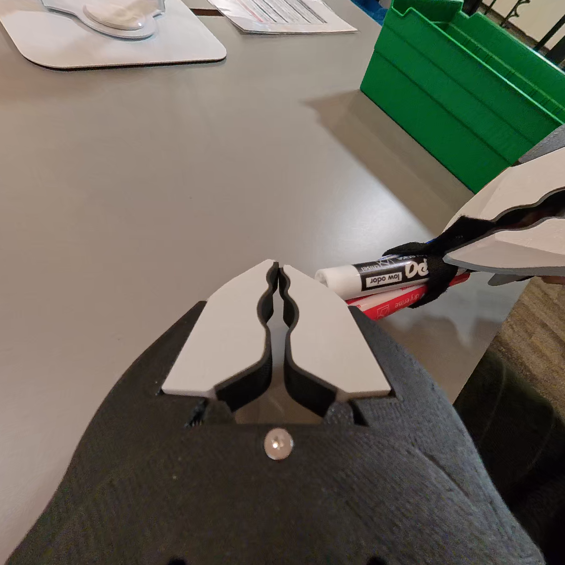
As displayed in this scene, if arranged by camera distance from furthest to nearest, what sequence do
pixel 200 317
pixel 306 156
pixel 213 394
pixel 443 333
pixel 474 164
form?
pixel 474 164, pixel 306 156, pixel 443 333, pixel 200 317, pixel 213 394

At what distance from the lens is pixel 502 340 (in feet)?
3.834

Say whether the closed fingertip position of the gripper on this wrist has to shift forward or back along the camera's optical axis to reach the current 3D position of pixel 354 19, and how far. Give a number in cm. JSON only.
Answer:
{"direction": "forward", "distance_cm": 38.1}

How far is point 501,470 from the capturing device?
0.235 metres

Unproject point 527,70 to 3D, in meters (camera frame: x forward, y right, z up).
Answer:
(0.372, 0.384, 0.333)

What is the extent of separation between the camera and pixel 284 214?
235mm

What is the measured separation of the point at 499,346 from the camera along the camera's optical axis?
1.145m

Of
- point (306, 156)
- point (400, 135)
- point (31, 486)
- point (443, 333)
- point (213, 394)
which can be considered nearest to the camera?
point (213, 394)

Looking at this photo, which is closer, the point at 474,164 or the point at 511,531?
the point at 511,531

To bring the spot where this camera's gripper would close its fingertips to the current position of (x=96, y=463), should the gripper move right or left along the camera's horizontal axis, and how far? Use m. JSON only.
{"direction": "left", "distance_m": 0.038}

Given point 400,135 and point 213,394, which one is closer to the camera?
point 213,394

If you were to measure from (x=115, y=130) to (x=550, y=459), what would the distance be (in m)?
0.546

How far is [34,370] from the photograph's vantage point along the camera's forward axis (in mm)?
136

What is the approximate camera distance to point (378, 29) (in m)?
0.537

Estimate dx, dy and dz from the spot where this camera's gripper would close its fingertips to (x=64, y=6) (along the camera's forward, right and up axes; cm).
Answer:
(12.5, -24.5, 30.4)

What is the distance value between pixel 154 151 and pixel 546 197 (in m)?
0.287

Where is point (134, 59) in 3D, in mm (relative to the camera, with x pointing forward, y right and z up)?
(270, -169, 253)

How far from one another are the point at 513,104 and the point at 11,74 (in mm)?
515

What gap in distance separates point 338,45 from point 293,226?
45.3cm

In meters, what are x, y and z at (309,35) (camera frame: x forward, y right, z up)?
(0.430, 0.049, 0.448)

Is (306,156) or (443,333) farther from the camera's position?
(306,156)

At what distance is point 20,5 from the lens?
259 millimetres

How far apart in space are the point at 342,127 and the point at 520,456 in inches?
17.14

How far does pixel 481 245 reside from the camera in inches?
4.66

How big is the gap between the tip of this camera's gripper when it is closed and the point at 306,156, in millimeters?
200

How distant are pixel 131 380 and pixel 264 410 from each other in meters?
0.112

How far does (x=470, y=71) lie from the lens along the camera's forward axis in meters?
0.279
